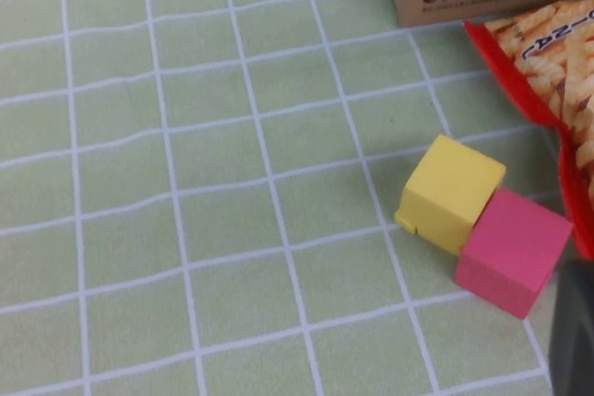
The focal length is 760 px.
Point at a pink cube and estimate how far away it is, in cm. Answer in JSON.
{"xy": [513, 249], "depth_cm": 32.4}
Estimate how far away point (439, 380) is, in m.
0.328
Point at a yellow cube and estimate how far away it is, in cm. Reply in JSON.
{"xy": [448, 192], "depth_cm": 34.1}
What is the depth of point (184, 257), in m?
0.363
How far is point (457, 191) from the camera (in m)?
0.341
